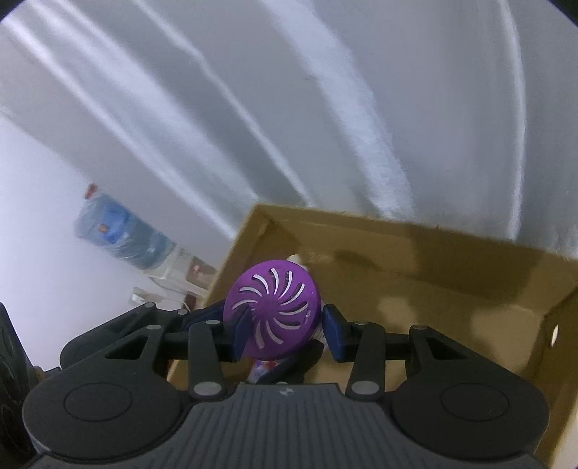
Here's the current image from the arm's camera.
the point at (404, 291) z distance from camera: 249 mm
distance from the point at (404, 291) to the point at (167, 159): 415 mm
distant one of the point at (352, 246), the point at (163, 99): the point at (163, 99)
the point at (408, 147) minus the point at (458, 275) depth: 81 mm
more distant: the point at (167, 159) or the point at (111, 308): the point at (111, 308)
